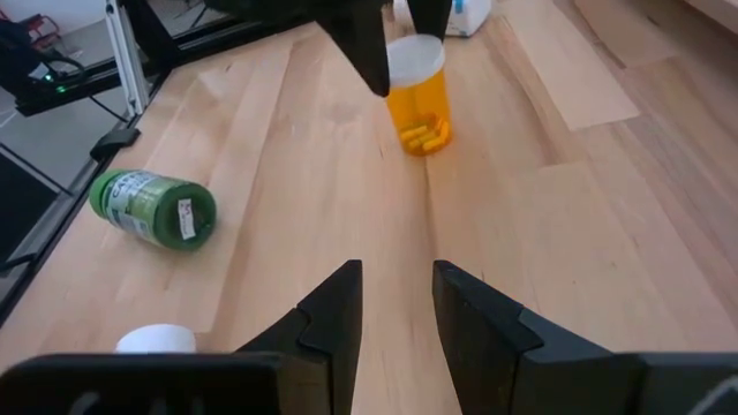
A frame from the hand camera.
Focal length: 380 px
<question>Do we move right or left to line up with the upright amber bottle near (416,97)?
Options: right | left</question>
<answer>right</answer>
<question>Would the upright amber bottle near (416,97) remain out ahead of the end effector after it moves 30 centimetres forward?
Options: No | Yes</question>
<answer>No</answer>
